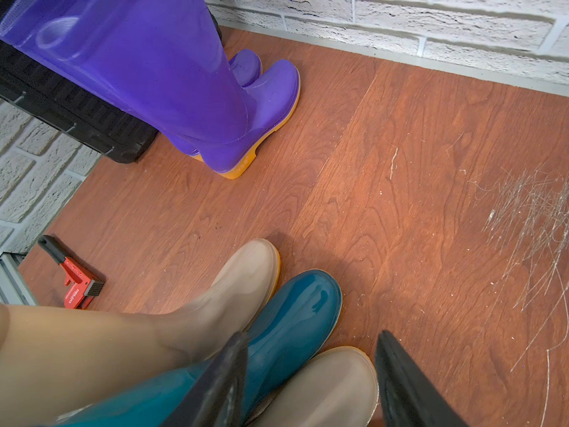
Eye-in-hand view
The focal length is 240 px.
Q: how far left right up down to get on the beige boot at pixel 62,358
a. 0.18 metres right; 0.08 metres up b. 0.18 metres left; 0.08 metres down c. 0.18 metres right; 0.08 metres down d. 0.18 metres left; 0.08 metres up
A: b
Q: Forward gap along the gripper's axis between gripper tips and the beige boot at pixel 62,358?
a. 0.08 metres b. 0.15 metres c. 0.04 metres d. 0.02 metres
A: c
